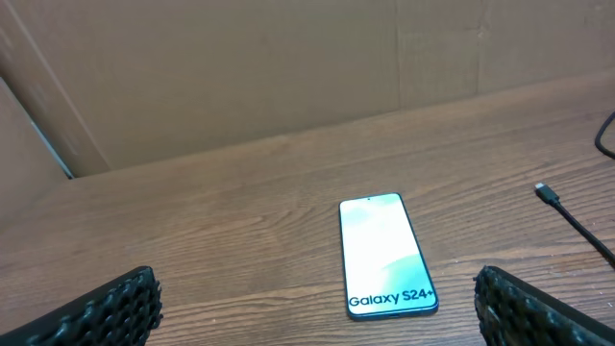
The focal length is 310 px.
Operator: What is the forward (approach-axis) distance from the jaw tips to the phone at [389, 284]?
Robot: Still 5 in.
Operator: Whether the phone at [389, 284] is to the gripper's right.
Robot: yes
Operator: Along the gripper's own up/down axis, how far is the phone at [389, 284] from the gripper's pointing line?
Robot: A correction of 5 in down.
